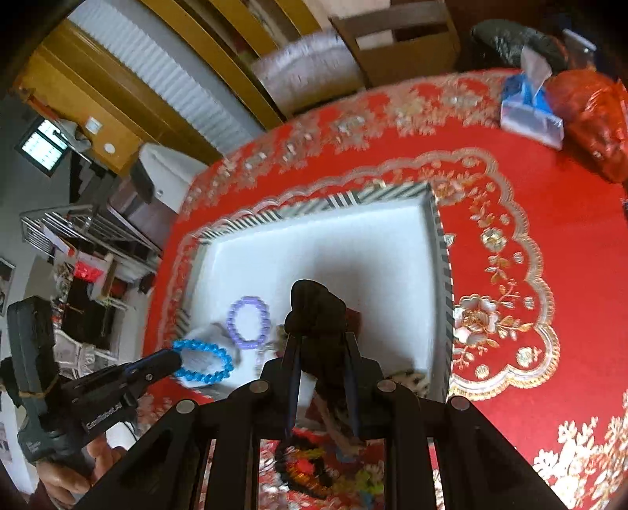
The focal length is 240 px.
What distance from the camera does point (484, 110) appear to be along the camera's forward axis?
0.240 metres

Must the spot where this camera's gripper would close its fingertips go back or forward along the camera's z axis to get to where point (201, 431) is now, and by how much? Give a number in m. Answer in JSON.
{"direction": "back", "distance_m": 0.070}

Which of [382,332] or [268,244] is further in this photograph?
[268,244]

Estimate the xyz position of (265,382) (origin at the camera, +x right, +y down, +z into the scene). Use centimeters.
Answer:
(-1.8, 3.7, 7.8)

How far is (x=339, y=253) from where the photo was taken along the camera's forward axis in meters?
0.257

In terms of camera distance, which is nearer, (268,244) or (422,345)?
(422,345)

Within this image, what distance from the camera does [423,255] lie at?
0.214 m

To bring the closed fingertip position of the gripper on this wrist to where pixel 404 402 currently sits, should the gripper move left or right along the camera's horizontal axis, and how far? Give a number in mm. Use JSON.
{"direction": "right", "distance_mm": 27}

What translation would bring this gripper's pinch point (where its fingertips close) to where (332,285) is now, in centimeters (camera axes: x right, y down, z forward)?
(1.5, -2.8, 11.8)

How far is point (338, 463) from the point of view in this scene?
0.174 meters

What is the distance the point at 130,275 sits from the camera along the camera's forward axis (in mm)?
2102

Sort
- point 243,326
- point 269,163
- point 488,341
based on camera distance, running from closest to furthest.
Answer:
point 488,341 < point 243,326 < point 269,163

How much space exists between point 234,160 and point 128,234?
72.90 inches

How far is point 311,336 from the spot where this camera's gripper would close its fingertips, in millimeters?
13

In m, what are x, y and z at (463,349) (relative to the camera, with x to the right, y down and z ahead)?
(0.123, 0.060, 0.169)

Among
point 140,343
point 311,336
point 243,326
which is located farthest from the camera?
point 140,343

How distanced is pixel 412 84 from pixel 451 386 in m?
0.504

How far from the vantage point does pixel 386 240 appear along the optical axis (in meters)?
0.238

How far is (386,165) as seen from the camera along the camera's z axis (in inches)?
11.04

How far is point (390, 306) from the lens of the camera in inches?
8.34

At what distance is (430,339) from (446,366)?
0.038m

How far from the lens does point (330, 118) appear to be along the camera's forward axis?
15.21 inches

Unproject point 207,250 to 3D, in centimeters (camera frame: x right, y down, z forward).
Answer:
(-16.9, -4.2, 35.0)

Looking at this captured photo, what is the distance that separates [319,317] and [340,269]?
0.132 metres

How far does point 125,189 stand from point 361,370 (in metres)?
1.055

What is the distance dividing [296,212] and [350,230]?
6.7 centimetres

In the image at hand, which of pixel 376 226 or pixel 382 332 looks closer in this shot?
pixel 382 332
